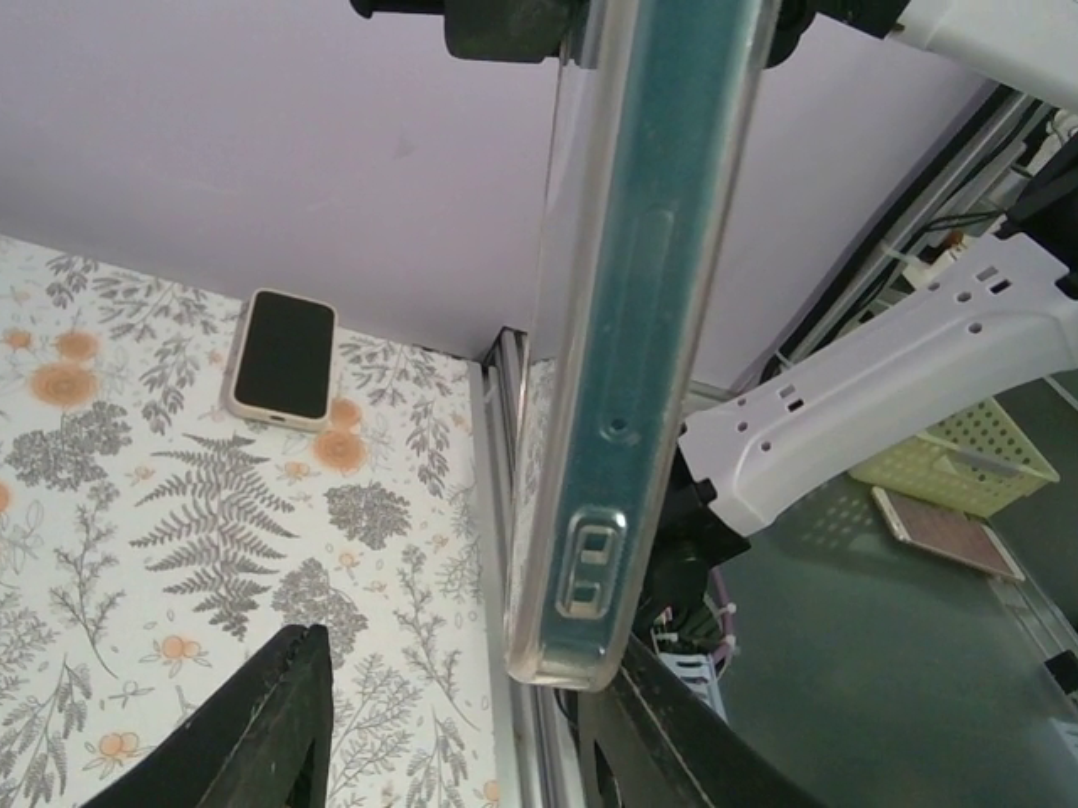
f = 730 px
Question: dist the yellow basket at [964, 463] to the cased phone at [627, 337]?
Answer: 85.0cm.

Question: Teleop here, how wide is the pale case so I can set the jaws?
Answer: 7.8cm.

